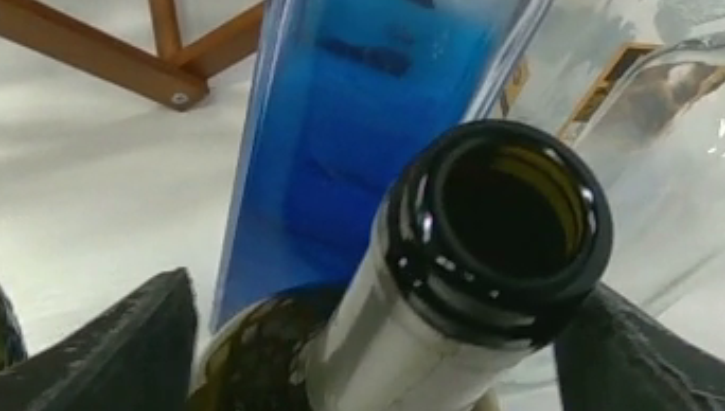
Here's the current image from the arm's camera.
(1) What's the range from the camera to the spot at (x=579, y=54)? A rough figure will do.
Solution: ~367 mm
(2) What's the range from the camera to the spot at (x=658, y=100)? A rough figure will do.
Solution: ~270 mm
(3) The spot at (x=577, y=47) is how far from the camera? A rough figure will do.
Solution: ~367 mm
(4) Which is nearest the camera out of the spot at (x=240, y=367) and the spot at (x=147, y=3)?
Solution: The spot at (x=240, y=367)
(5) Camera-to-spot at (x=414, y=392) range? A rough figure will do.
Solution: ~133 mm
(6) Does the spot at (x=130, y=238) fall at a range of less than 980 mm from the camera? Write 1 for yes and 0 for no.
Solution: 1
